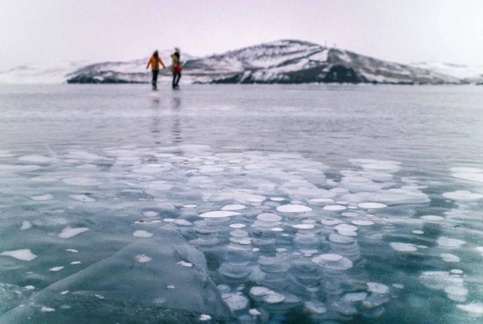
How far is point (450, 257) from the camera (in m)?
3.529
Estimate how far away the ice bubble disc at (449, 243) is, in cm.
385.2
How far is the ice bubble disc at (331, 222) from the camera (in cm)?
435.5
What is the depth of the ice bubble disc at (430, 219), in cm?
454.3
